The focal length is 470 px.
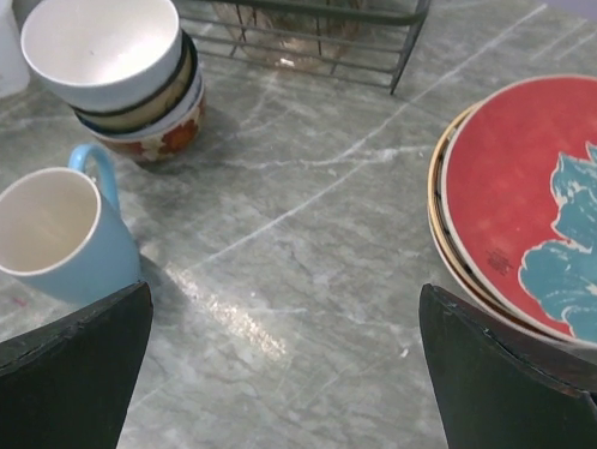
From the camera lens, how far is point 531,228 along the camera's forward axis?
0.337m

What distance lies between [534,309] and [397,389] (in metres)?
0.113

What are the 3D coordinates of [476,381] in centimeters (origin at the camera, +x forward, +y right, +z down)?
(10.0, 3.8, 3.4)

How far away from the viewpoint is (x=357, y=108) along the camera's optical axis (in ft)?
1.555

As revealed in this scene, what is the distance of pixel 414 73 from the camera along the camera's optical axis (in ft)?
1.609

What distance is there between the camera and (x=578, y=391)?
0.067m

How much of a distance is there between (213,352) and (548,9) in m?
0.505

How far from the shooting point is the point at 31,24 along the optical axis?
0.361 meters

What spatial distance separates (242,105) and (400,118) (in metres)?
0.160

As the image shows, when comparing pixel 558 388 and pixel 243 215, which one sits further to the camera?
pixel 243 215

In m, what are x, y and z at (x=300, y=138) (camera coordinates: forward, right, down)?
(0.462, 0.002, -0.083)

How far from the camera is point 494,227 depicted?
334 millimetres

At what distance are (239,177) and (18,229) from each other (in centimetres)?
18.8

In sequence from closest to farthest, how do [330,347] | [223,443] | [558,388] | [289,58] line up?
[558,388] → [223,443] → [330,347] → [289,58]

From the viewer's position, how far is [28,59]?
34.1 cm

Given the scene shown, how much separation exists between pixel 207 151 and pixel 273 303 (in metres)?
0.170

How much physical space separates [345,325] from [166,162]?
0.771ft

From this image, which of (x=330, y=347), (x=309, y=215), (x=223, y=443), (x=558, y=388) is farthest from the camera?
(x=309, y=215)

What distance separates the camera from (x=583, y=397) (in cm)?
6.3

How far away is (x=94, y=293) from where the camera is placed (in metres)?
0.348

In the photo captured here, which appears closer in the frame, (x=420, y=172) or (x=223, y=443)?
(x=223, y=443)

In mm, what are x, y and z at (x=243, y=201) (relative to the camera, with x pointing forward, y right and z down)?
(433, -50, -21)

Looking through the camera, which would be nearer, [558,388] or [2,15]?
[558,388]
